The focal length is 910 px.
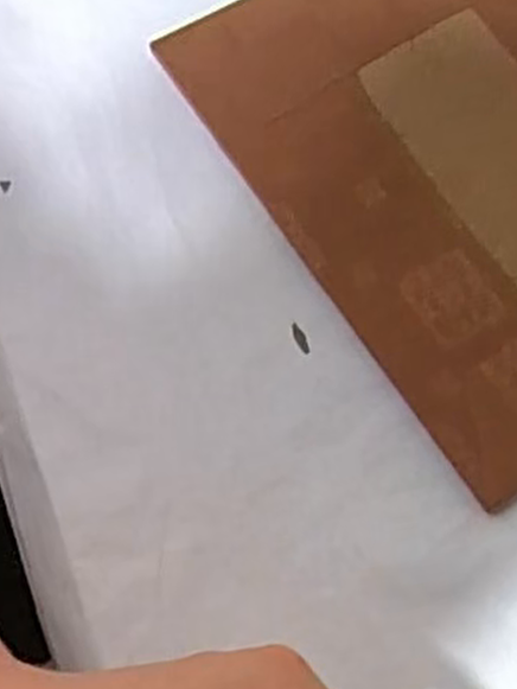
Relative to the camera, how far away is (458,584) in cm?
29.2

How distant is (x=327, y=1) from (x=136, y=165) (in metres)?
0.107

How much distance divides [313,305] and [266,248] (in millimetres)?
30

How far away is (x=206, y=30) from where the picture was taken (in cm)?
38.9

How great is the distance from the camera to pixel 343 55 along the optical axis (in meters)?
0.375

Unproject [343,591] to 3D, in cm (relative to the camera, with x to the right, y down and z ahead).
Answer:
(2.8, 8.1, 29.5)

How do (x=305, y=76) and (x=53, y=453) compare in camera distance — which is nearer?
(x=53, y=453)

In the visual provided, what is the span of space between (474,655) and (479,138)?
0.199m

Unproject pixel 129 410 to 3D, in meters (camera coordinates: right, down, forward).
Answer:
(-0.045, 0.024, 0.332)

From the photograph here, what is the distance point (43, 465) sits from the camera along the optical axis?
1.071 ft

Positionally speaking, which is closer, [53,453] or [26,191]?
[53,453]

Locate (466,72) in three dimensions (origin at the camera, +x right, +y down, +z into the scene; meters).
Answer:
(0.085, -0.111, 0.371)

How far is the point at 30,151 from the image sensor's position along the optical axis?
1.243 feet

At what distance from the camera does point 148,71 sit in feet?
1.277

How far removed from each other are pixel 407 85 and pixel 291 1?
0.063 metres

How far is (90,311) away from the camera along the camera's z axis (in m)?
0.347

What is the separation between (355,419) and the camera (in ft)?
1.051

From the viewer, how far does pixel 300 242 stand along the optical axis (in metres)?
0.348

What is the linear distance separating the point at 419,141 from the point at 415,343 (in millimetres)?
88

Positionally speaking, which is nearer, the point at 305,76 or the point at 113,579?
the point at 113,579

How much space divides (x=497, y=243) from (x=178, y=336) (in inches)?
4.88
